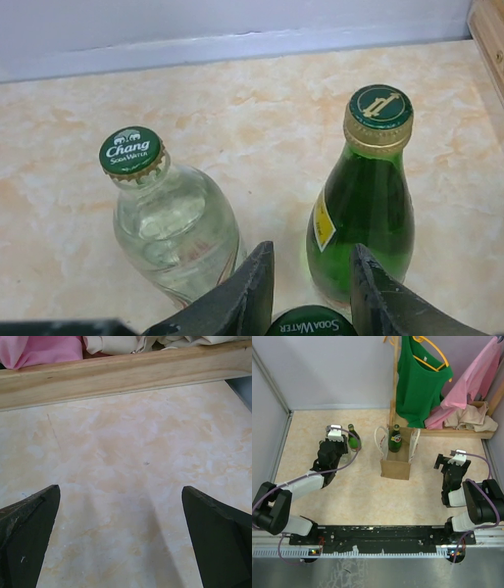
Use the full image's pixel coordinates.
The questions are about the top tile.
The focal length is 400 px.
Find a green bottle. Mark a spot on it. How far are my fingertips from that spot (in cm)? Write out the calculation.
Where the fingertips would meet: at (314, 254), depth ≈ 14.9 cm
Green bottle: at (366, 202), depth ≈ 19.0 cm
Ahead = object depth - fingertip depth = 19.0 - 14.9 = 4.1 cm
Right of the fingertips ≈ 2.5 cm
Down from the fingertips ≈ -1.9 cm
Distance = √(ahead² + right² + down²) = √(4.1² + 2.5² + (-1.9)²) = 5.2 cm
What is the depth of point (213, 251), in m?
0.22
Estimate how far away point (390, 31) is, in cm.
48.9
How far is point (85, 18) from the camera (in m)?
0.44
